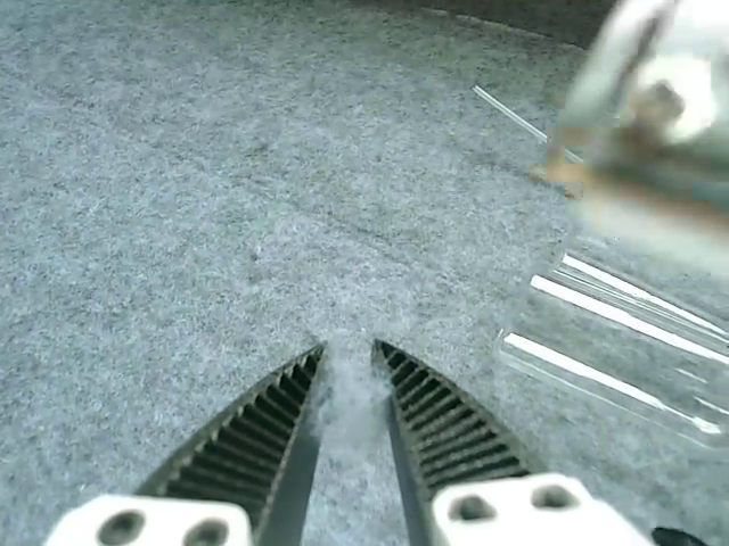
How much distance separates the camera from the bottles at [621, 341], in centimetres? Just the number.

21.4

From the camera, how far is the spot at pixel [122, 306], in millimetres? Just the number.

228

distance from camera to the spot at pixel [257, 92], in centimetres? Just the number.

31.3

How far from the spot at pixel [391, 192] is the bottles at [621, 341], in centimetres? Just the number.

12.6

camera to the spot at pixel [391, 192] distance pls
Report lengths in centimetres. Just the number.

26.4

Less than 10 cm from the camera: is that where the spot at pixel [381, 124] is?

No.

